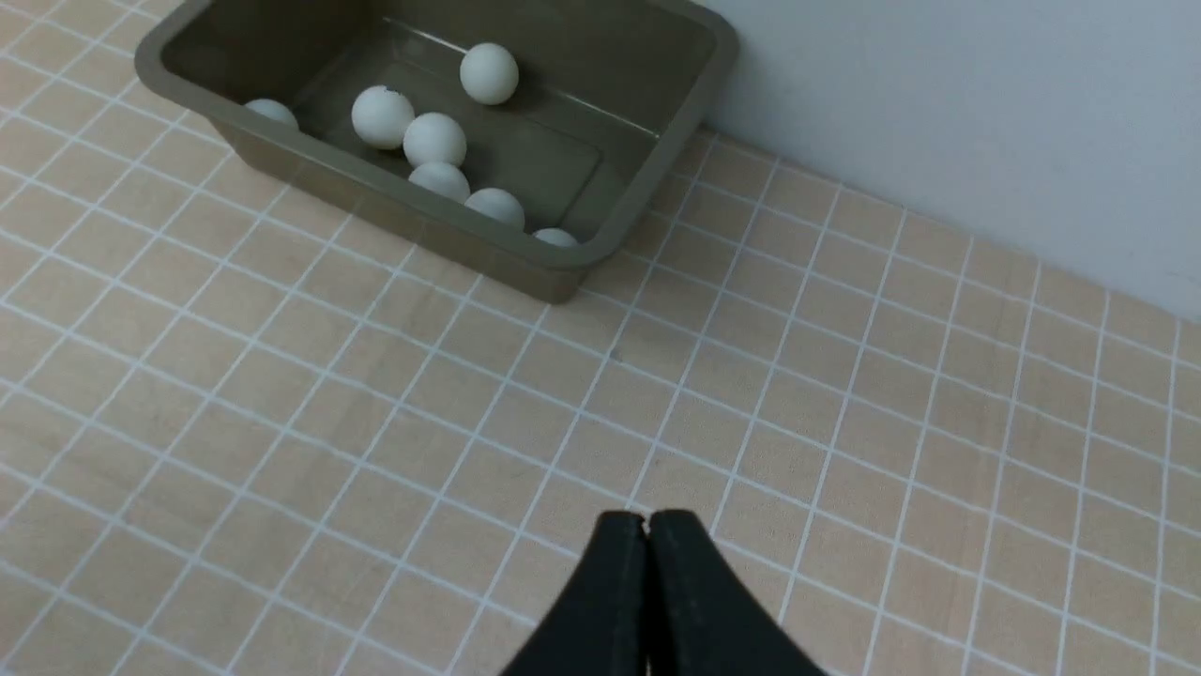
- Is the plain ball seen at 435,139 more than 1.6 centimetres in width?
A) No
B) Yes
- B)
